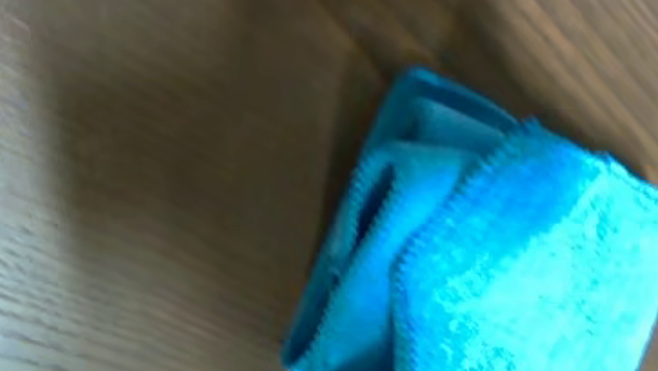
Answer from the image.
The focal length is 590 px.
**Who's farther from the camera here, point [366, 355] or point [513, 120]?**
point [513, 120]

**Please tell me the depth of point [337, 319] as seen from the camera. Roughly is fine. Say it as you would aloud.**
eighteen centimetres

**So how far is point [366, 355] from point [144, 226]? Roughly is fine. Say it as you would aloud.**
eight centimetres

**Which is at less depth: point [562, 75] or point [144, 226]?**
point [144, 226]

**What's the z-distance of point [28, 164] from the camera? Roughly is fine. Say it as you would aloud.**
sixteen centimetres

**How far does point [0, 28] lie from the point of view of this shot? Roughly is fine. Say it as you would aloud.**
sixteen centimetres

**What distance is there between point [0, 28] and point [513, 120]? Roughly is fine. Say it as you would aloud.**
seventeen centimetres

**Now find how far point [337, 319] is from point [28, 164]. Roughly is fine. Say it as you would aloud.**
ten centimetres

